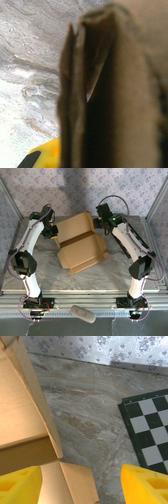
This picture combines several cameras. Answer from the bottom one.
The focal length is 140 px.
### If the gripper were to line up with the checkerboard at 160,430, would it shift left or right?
Right

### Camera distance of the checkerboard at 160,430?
Approx. 34.1 centimeters

